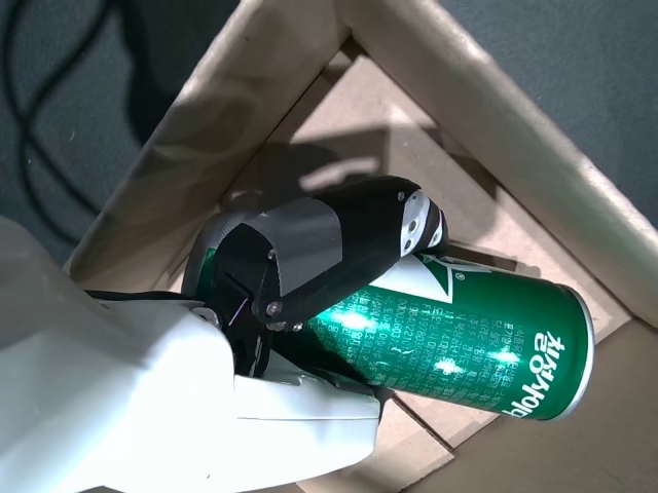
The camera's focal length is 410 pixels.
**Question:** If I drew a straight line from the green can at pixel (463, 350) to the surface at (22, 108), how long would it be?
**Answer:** About 24.0 cm apart.

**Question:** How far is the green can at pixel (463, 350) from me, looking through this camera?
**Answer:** I'd say 13.0 cm.

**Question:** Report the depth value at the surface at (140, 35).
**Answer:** Roughly 18.8 cm.

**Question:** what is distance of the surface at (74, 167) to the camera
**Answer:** Roughly 21.3 cm.

